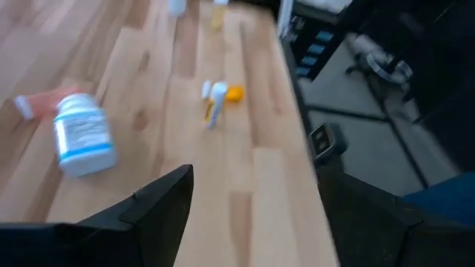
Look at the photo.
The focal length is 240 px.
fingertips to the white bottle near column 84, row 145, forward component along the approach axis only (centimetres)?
The white bottle near column 84, row 145: 12.3 centimetres.
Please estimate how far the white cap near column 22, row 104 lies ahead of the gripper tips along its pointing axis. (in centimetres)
Roughly 16.4 centimetres.
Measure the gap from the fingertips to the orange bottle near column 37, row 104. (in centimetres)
Looks like 29.9 centimetres.
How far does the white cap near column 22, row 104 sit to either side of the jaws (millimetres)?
252 millimetres to the left, more or less.
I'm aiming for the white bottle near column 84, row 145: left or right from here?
Left for the white bottle near column 84, row 145.
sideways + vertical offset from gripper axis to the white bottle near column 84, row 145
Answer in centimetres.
Move 16.5 centimetres to the left and 3.6 centimetres down.
